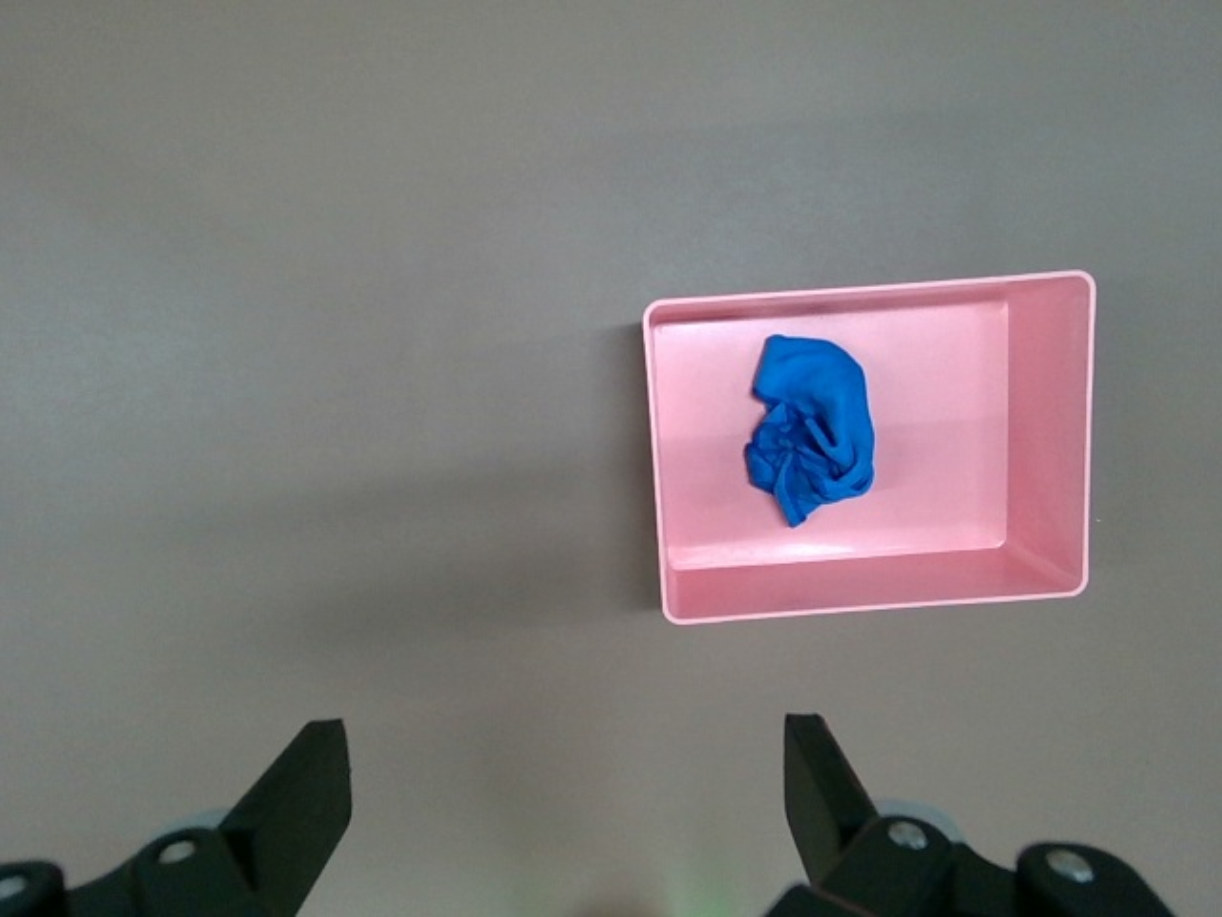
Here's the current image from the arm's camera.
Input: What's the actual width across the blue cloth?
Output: 93 mm
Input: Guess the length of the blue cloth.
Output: 141 mm
